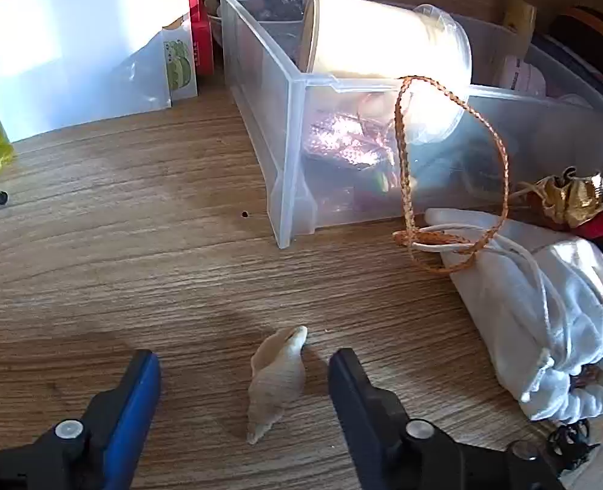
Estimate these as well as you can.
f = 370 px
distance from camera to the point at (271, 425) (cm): 11.2
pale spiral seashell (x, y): (277, 381)
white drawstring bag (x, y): (548, 320)
